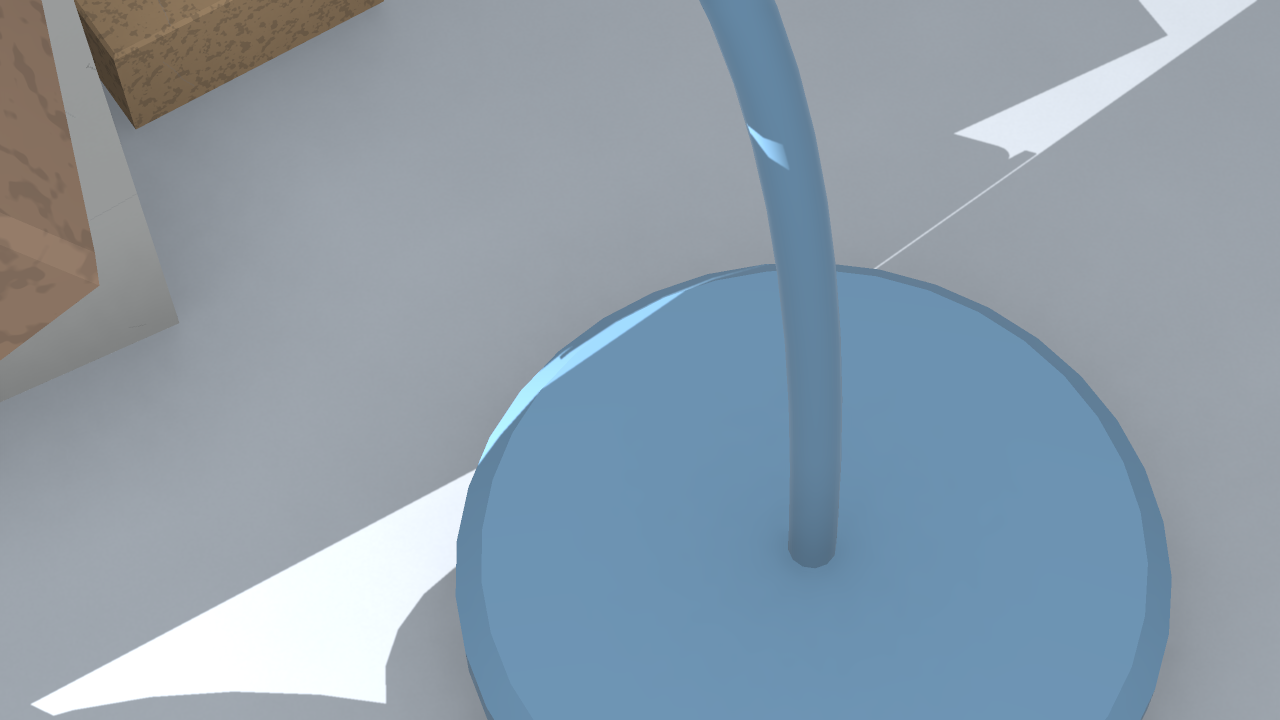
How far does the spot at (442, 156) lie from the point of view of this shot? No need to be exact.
516 mm or so.
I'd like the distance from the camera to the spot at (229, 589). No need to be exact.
It's about 465 mm away.
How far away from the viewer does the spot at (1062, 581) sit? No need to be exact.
It's 442 mm away.
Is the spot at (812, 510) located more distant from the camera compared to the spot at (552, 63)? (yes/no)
No.
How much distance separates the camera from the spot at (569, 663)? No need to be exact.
Around 436 mm.
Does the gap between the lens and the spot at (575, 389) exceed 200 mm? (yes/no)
Yes.
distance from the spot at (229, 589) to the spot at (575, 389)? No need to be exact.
About 75 mm, straight-line.
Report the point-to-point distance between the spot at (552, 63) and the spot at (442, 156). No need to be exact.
About 33 mm, straight-line.
